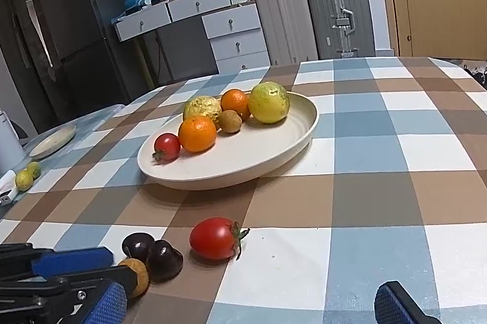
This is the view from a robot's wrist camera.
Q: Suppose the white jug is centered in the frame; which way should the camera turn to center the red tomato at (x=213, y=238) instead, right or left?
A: right
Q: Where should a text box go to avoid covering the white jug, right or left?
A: right
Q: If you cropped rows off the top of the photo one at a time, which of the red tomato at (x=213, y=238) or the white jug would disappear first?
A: the white jug
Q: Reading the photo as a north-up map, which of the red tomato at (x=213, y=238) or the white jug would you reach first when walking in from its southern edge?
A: the red tomato
